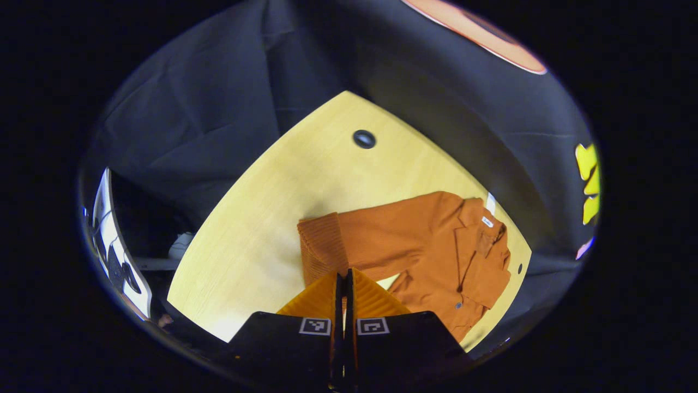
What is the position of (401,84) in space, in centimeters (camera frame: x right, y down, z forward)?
(10.7, -25.9, 26.0)

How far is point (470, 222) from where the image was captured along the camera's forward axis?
33.2cm

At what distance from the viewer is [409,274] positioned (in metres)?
0.28

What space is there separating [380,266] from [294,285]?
0.15 meters

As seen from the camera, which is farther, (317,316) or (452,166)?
(452,166)

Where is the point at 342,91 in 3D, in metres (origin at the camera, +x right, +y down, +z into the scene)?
(-0.012, -0.327, 0.378)

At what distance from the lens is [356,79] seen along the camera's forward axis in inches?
12.19

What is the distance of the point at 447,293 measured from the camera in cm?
28.2

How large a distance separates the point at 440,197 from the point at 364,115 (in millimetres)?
274

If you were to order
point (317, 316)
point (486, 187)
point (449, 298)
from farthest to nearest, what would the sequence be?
point (486, 187) > point (449, 298) > point (317, 316)

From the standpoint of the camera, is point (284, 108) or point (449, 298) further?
point (284, 108)

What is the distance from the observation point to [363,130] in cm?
35.2

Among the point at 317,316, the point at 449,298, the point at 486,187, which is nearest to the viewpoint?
the point at 317,316

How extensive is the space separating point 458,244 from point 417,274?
0.12 m

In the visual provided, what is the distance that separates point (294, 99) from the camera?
15.78 inches

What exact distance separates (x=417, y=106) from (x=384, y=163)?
16.4 cm

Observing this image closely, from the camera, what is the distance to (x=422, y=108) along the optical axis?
0.29 metres

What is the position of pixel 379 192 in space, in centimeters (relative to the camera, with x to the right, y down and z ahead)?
(5.9, -1.6, 31.9)

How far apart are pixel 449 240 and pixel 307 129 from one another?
398 millimetres

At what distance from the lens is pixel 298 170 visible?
0.30 m

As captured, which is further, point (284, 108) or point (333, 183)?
point (284, 108)

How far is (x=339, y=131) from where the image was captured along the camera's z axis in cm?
34.2

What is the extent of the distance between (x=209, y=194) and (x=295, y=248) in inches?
28.75
